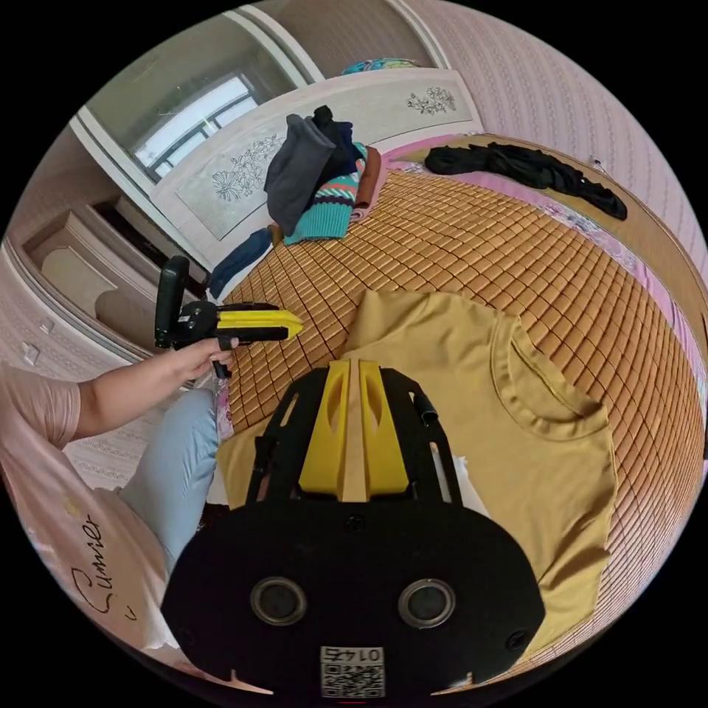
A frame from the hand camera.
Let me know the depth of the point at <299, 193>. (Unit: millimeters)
395 mm
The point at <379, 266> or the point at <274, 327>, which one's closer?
the point at <274, 327>
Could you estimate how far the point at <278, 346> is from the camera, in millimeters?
378 mm
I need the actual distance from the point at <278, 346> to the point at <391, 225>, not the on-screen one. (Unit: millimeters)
377 mm
